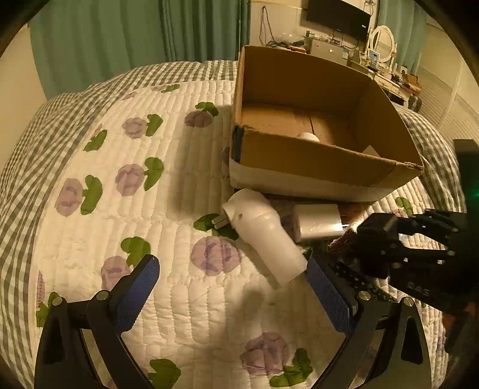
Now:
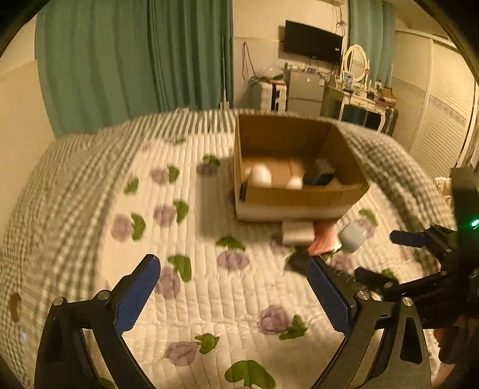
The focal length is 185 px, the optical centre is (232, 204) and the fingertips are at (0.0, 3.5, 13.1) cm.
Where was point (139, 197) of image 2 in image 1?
[102, 154]
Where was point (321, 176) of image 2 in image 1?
[354, 143]
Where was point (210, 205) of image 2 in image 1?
[196, 166]
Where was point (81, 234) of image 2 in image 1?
[29, 205]
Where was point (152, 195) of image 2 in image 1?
[120, 151]
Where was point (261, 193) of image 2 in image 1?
[267, 147]
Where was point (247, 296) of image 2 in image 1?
[230, 316]
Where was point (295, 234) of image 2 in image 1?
[312, 221]
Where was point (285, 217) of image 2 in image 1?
[300, 192]
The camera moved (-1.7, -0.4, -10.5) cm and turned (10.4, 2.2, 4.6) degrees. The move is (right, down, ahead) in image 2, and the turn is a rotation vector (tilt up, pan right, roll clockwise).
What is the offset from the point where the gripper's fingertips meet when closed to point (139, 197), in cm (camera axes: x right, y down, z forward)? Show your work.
Match in image 1: (102, 154)
Lens distortion: too large to triangulate
Depth ≈ 29.8 cm
Right of the camera ≈ -16.5 cm
Down from the camera ≈ -1.2 cm
Offset = (right, down, depth) − fingertips = (-16.5, -1.2, 29.8) − (0.0, 3.5, 13.1) = (-16.5, -4.7, 16.7) cm
Between the fingers? no
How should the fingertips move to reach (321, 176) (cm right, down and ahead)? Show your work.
Match in image 1: (354, 143)
Lens distortion: too large to triangulate
Depth ≈ 31.3 cm
Right of the camera ≈ 16.6 cm
Down from the camera ≈ -5.3 cm
Offset = (right, down, depth) − fingertips = (16.6, -5.3, 31.3) − (0.0, 3.5, 13.1) = (16.6, -8.8, 18.2) cm
Between the fingers? no
